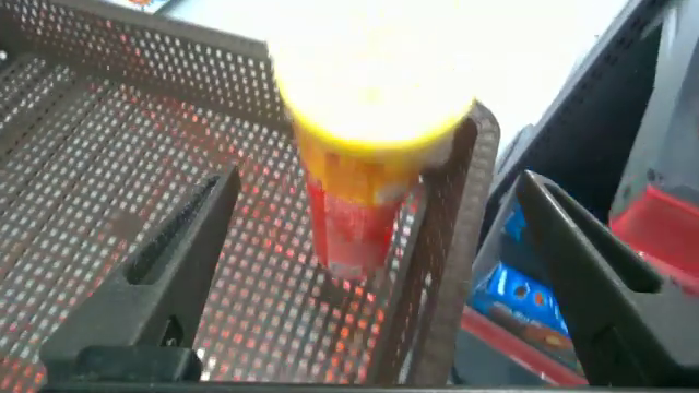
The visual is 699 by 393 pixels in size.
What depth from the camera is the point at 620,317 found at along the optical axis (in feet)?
0.255

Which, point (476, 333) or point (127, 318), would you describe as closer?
point (127, 318)

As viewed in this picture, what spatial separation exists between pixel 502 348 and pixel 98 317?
22.75 inches

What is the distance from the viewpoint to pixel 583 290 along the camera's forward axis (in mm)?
91

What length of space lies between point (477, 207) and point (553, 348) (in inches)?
14.79

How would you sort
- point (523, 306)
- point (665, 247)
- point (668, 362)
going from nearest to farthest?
point (668, 362)
point (665, 247)
point (523, 306)

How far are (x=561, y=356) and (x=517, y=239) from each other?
6.85 inches

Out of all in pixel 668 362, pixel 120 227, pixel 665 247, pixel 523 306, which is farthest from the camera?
pixel 523 306

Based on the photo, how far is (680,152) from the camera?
176 mm

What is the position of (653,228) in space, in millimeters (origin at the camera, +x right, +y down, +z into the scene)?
(156, 14, 181)

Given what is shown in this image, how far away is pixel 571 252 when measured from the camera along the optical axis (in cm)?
9.6

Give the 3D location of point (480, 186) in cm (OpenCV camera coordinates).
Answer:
(8.4, -1.0, 23.0)

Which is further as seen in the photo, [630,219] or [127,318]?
[630,219]

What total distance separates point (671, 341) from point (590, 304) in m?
0.020

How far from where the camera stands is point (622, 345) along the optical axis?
77 millimetres

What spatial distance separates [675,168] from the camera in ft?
0.570

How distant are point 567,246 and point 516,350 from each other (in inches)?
19.93

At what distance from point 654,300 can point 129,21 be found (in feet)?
1.294

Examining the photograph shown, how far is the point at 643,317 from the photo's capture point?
0.239 ft

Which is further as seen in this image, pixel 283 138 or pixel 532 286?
pixel 532 286

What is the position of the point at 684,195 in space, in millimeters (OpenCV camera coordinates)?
(162, -2, 170)

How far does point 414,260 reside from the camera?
0.929 feet

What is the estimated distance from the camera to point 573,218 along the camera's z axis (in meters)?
0.101
